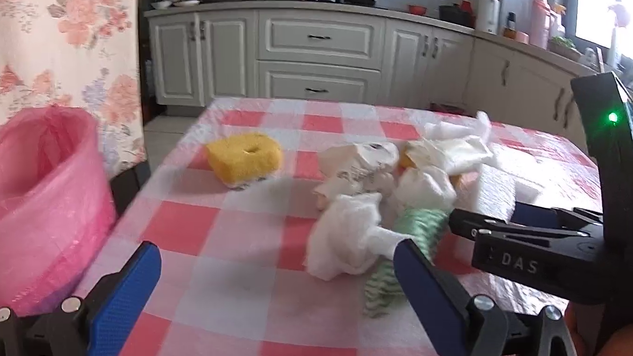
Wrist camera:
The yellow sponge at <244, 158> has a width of 7.0 centimetres.
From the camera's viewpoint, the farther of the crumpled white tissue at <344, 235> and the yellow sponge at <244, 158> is the yellow sponge.
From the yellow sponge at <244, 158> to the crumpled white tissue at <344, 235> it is 12.7 centimetres.
